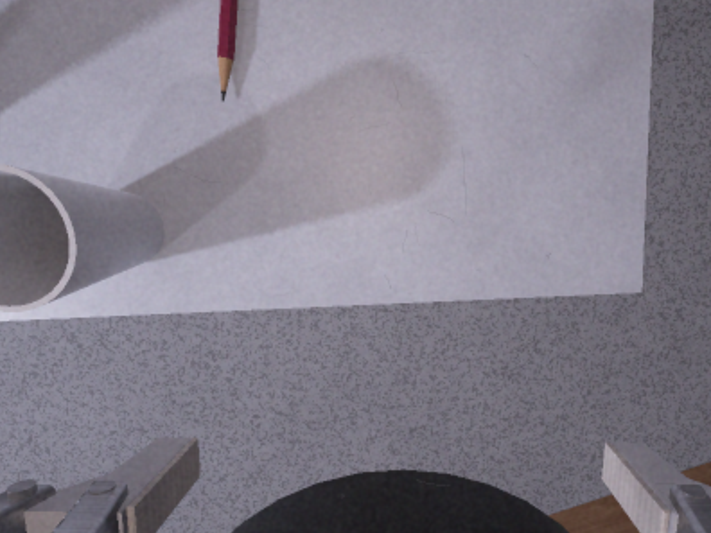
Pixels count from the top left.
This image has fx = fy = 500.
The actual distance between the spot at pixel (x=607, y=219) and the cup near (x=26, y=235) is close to 14.1 in.
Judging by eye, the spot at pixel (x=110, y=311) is 14.7 in from the camera.
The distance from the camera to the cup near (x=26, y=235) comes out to 12.4 in.
